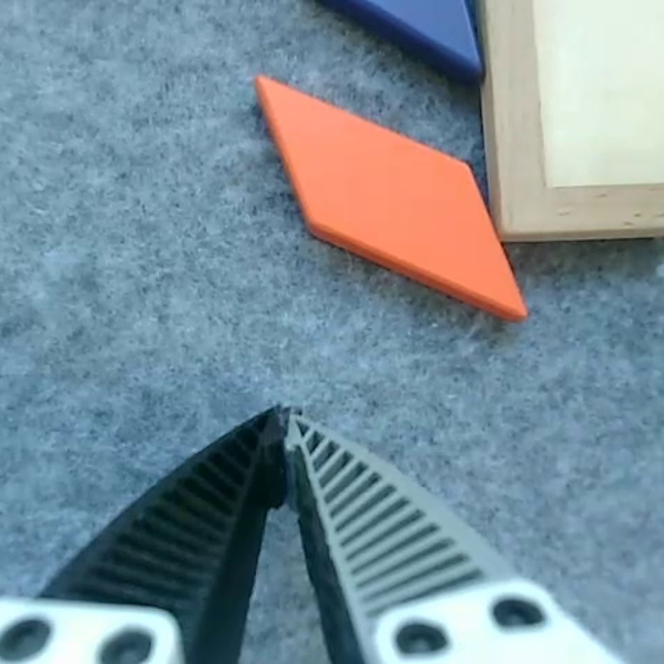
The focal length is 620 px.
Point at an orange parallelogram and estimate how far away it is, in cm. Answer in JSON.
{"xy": [392, 201], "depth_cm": 12.7}
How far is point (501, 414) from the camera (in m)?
0.130
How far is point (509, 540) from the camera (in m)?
0.128
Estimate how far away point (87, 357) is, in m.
0.133
